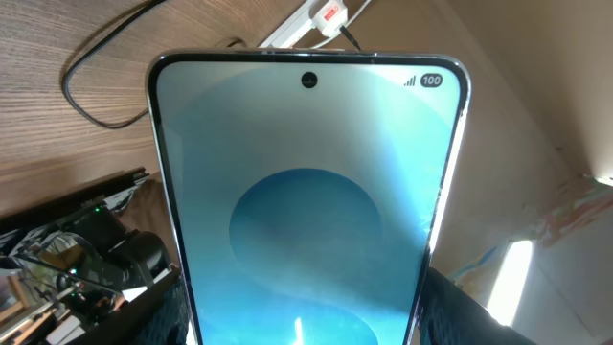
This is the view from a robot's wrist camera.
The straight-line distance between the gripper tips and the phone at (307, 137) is 1.9 in.
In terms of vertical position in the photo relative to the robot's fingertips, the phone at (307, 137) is further up.
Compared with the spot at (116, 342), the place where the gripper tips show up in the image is higher.
